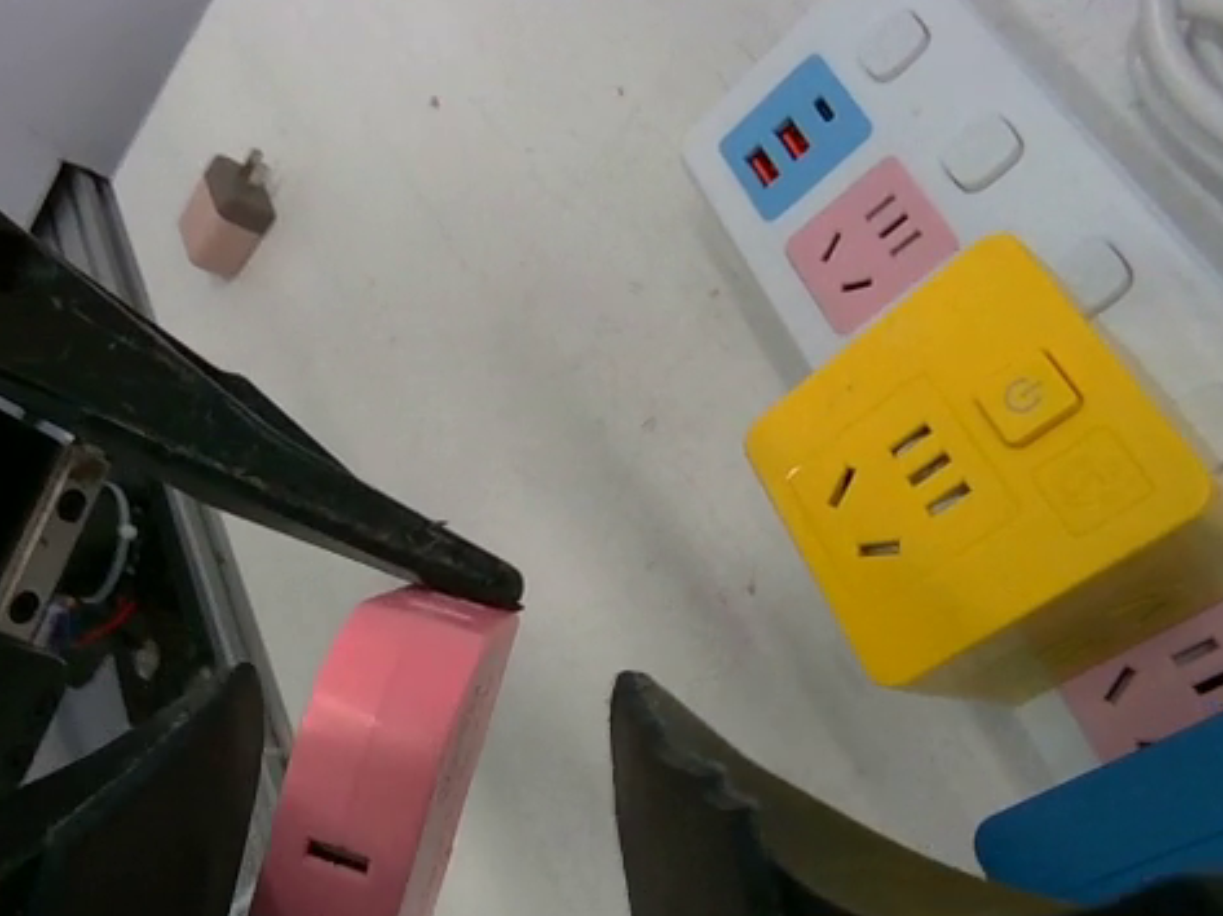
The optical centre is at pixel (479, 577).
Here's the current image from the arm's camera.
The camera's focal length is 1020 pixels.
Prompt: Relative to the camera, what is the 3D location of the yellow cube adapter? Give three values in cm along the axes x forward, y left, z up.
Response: [16.2, -8.4, 1.0]

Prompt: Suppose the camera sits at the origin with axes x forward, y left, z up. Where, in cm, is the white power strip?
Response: [25.0, -10.4, 12.6]

